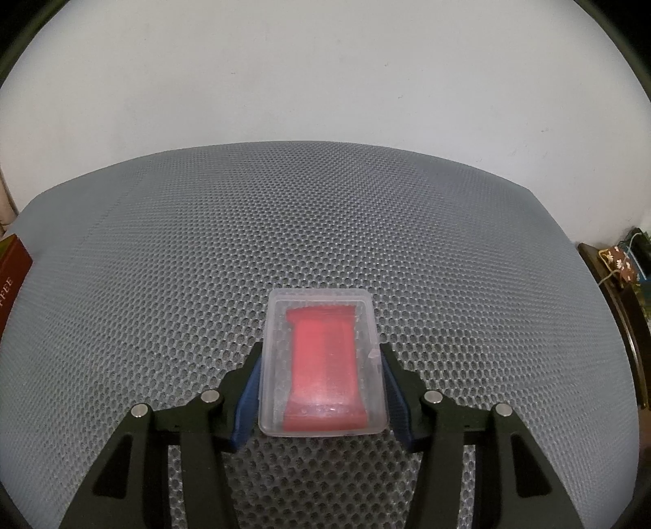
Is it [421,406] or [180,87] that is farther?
[180,87]

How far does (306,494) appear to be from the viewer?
3.77 inches

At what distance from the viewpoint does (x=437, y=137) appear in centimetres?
37.7

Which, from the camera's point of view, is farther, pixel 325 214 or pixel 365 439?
pixel 325 214

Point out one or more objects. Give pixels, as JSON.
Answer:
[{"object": "bench", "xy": [204, 244]}, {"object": "clear case", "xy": [322, 362]}]

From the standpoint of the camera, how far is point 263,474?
101mm

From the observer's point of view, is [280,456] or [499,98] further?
[499,98]

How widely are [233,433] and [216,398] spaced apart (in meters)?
0.016

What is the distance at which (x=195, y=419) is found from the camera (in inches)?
2.40

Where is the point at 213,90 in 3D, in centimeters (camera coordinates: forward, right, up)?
(29.6, -18.5, 31.0)

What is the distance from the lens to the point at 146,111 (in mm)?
292

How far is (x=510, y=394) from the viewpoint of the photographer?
0.441 feet

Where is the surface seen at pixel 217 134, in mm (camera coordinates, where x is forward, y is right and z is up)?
(362, -192, 256)

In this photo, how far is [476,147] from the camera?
1.245 ft

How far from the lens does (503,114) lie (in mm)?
314

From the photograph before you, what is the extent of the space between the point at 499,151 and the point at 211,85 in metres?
0.555

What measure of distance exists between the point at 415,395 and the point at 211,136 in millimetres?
473

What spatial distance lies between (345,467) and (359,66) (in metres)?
0.468
